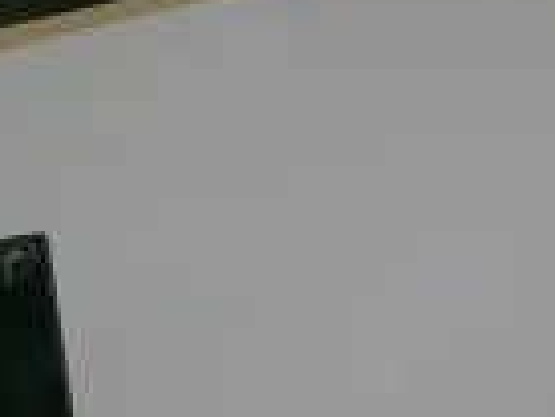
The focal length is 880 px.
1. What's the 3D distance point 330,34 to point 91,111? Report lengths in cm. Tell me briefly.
Close to 11.5 centimetres.
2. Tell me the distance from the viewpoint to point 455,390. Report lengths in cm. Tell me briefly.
Approximately 19.8 centimetres.
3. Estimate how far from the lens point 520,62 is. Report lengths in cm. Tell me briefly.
Roughly 36.0 centimetres from the viewpoint.
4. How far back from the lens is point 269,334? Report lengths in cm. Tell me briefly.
About 22.7 centimetres from the camera.
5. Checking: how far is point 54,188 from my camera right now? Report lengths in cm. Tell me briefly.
Point 54,188 sits about 31.0 centimetres away.
